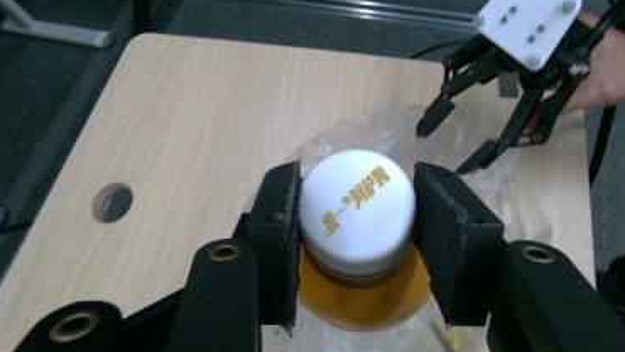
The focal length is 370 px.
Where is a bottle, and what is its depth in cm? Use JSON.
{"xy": [364, 290], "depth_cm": 10.3}
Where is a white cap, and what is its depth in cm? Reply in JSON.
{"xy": [357, 212], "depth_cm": 9.2}
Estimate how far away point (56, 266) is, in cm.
40.1
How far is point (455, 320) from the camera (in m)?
0.079
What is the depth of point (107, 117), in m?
0.477
